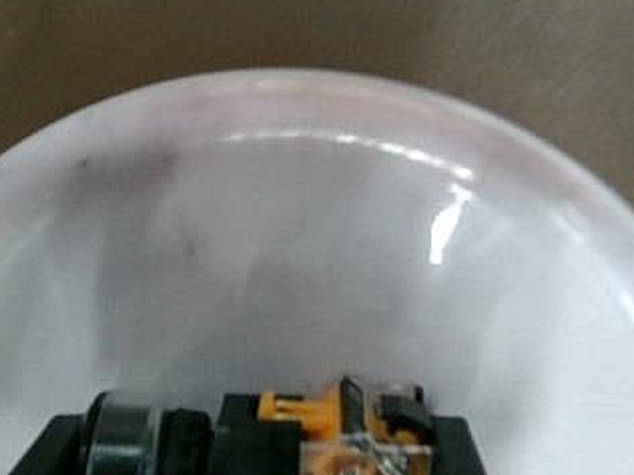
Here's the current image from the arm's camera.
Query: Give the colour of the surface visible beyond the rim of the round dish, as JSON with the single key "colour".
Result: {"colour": "brown"}
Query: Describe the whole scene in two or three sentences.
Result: A large, round, glossy dish with a pale rim fills most of the view, with bright reflections on its surface and a few dark smudges. It rests on a plain surface that shows at the top of the photo. Parts of the gripper stick up into the view along the bottom edge.
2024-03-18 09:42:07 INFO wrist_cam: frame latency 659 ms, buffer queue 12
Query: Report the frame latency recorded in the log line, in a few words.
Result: 659 ms
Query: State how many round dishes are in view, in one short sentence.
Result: There is one round dish in view.
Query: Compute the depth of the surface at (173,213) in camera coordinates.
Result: 15.8 centimeters
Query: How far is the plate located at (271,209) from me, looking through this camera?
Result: 15.8 centimeters
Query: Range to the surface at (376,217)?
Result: 15.7 centimeters
